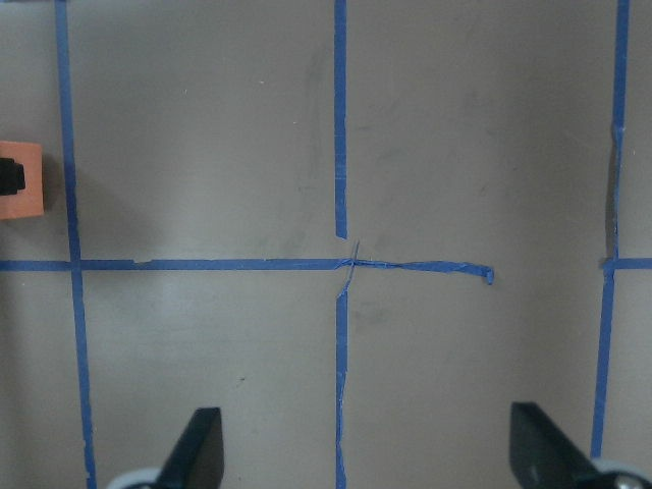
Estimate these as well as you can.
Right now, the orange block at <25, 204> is 36.9 centimetres from the gripper tips.
